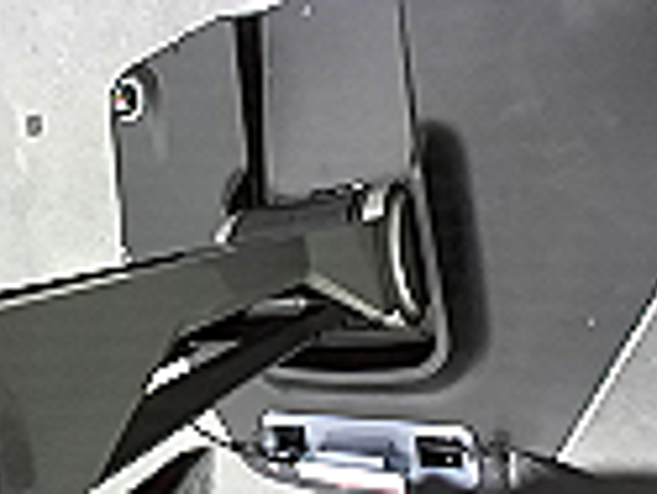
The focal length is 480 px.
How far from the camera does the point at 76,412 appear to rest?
14.9 centimetres

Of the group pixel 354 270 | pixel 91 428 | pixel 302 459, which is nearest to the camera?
pixel 91 428

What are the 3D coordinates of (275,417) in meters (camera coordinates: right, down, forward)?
(-0.058, 0.186, 0.514)

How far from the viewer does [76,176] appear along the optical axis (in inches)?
42.05

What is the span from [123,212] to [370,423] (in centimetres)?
41.7

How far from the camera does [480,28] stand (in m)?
0.408

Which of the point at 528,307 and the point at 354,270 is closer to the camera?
the point at 354,270

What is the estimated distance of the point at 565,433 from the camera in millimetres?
388

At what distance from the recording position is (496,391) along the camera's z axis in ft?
1.329

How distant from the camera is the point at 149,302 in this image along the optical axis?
0.574 feet

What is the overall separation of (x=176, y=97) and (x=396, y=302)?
0.395 meters

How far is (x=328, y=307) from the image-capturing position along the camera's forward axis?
0.332 metres

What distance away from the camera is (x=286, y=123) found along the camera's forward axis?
21.58 inches

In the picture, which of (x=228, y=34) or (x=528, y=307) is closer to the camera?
(x=528, y=307)

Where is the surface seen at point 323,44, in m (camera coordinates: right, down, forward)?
(-0.006, -0.228, 0.534)

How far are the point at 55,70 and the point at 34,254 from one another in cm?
45.8

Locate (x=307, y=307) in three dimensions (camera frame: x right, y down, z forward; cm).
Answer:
(-1.5, 4.3, 33.8)

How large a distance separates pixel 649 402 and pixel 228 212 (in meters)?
0.583

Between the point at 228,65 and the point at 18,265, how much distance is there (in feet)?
3.268

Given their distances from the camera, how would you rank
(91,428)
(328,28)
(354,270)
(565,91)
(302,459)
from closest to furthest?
(91,428) < (354,270) < (565,91) < (302,459) < (328,28)

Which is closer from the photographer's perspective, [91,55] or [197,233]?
[197,233]

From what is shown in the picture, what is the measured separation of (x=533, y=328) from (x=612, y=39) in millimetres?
228

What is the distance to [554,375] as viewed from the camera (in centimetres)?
38.7
